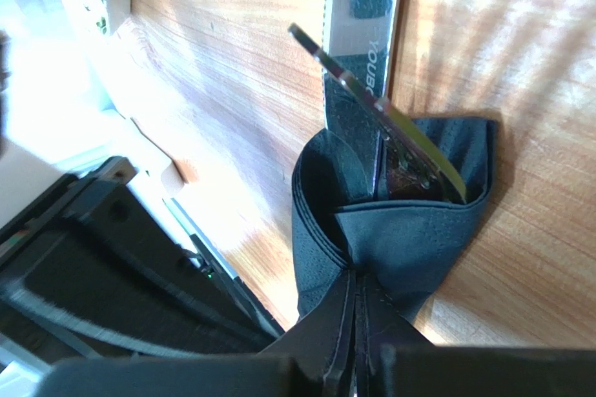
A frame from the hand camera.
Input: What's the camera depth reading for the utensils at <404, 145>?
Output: 9.1 cm
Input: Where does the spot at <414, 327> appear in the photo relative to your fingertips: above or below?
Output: below
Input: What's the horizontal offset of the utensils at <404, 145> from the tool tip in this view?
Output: right: 1.1 cm
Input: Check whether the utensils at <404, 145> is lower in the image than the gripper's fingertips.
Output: no
